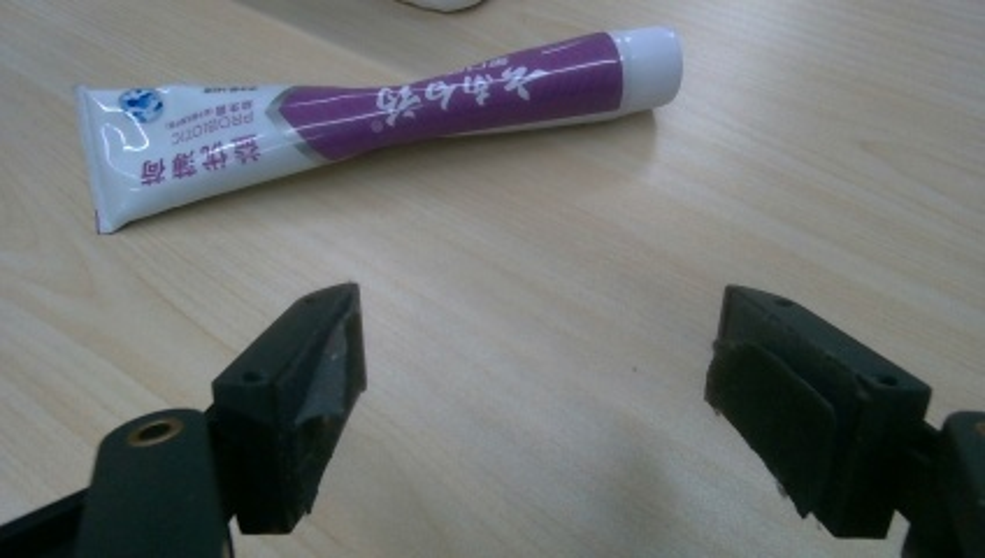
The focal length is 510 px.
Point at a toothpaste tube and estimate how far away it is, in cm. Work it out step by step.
Pixel: (187, 142)
Edges: (86, 160), (672, 99)
Size in pixels = sqrt((672 - 86)^2 + (160 - 99)^2) = 589 px
Actual size ≈ 19.3 cm
Depth = focal length * actual size / size in pixels = 510 * 19.3 / 589 = 16.7 cm
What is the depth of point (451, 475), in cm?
12.4
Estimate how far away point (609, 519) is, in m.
0.120
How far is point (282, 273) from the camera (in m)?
0.154
